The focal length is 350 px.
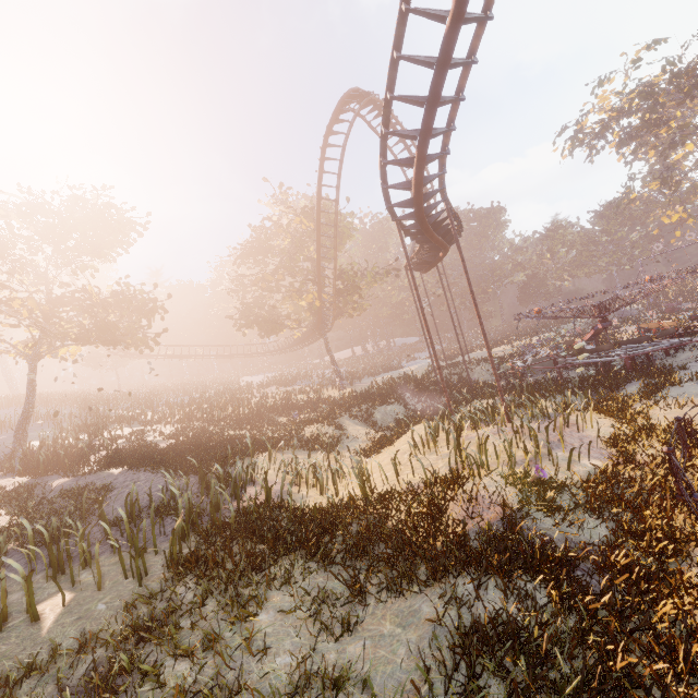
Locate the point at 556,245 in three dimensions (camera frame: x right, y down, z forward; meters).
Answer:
(46.73, -23.18, 78.50)

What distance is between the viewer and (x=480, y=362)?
30.5 m

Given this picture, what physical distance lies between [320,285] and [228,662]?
2752cm

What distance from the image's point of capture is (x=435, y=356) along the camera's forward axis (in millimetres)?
14797

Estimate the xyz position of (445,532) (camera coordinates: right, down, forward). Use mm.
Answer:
(1884, 3587, 6812)

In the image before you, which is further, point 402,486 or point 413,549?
point 402,486

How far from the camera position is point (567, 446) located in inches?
423

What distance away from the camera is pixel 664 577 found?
549 centimetres

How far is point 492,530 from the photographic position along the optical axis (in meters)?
6.72

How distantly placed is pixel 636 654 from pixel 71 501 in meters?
15.8

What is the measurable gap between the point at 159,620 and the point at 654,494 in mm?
10278

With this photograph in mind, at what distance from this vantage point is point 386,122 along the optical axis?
10742 mm

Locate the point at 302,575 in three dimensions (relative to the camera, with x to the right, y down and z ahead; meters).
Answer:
(-0.88, 4.28, 6.61)

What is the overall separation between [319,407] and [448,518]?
2034cm

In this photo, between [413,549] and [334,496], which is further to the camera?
[334,496]

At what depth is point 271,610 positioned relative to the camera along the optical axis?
5.67 metres

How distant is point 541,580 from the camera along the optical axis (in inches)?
216

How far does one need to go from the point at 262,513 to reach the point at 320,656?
4.39 metres

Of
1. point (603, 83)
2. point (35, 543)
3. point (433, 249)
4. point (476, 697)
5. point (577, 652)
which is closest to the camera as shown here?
point (476, 697)

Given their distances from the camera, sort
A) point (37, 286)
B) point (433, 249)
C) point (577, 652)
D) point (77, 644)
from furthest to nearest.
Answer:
point (37, 286) → point (433, 249) → point (77, 644) → point (577, 652)

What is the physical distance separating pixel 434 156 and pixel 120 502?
15499 mm

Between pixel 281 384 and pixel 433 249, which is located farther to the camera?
pixel 281 384

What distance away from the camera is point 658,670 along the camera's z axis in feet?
13.8
